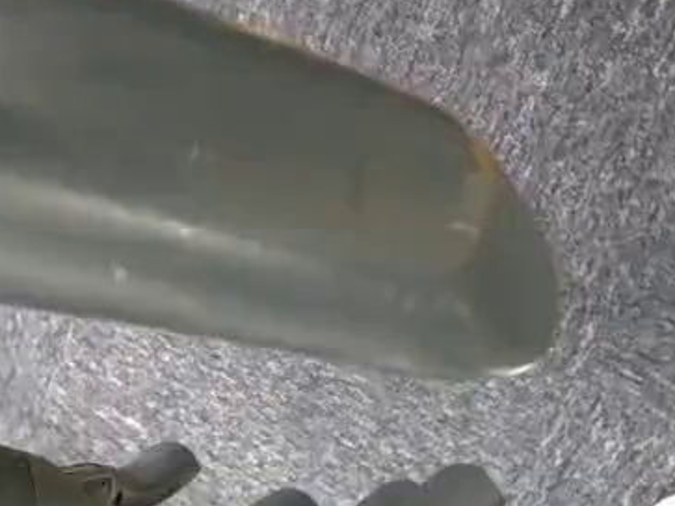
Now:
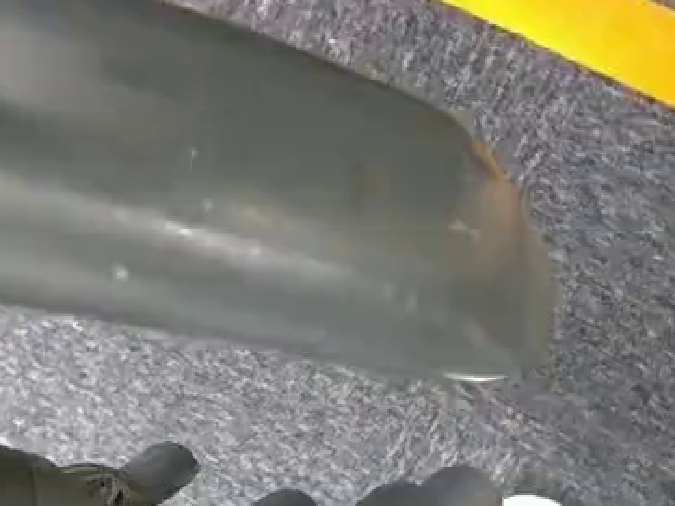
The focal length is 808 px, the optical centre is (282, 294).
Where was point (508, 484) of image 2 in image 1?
out of view
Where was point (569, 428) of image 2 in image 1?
out of view
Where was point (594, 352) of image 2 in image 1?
out of view
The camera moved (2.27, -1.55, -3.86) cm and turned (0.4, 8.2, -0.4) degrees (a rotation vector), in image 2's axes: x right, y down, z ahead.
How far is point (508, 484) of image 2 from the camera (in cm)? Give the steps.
In image 1: out of view, so can't triangulate
Estimated depth ≈ 68.6 cm
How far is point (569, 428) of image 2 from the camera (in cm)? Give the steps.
In image 1: out of view, so can't triangulate
Estimated depth ≈ 65.9 cm
